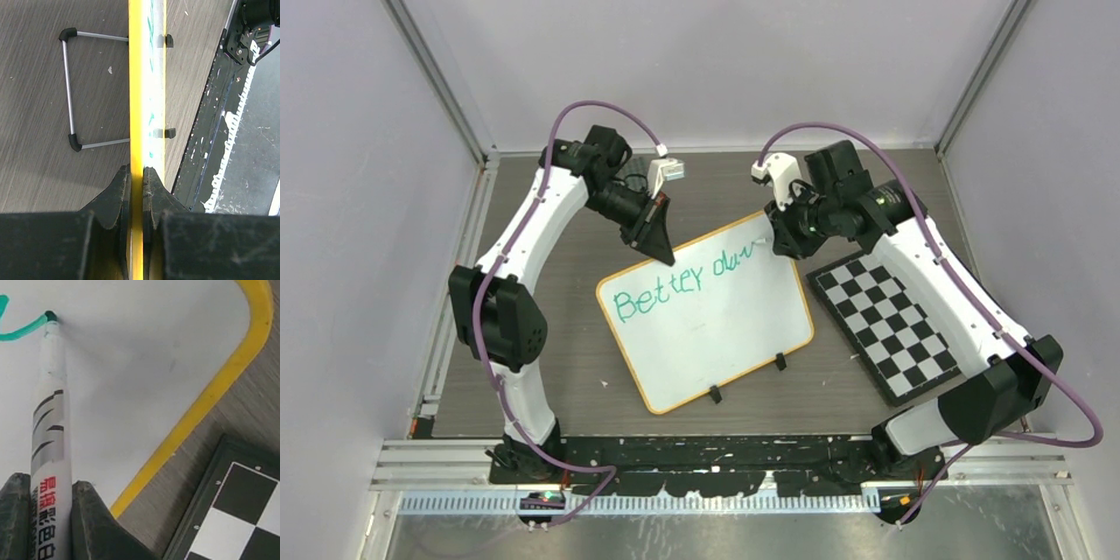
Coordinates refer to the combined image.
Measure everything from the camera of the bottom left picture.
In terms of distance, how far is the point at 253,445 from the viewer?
1.259ft

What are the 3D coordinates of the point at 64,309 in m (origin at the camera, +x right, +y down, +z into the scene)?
(-0.025, -0.036, 0.164)

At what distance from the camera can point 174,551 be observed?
1.238 ft

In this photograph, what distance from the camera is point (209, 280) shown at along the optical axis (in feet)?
0.475

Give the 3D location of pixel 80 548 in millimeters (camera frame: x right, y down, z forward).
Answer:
(-11, 24, 93)

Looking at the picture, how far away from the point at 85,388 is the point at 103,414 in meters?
0.015

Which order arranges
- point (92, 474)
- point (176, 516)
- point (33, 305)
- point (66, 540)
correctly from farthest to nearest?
point (176, 516), point (92, 474), point (33, 305), point (66, 540)

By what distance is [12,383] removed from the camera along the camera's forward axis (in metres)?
0.201

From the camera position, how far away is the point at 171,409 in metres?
0.189

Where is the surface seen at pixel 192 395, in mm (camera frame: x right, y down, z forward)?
(17, -9, 181)

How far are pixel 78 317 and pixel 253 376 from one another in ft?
0.795

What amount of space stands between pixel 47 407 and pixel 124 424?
0.230 feet

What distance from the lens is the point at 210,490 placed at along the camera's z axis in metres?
0.375

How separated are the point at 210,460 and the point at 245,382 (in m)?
0.063

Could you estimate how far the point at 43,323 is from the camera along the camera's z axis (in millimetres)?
172

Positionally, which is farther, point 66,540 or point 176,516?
point 176,516

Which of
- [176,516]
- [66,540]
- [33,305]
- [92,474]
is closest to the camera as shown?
[66,540]

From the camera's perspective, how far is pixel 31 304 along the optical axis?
16.6 cm

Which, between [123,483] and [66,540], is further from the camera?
[123,483]

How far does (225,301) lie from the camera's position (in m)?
0.149

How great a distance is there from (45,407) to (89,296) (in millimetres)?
43
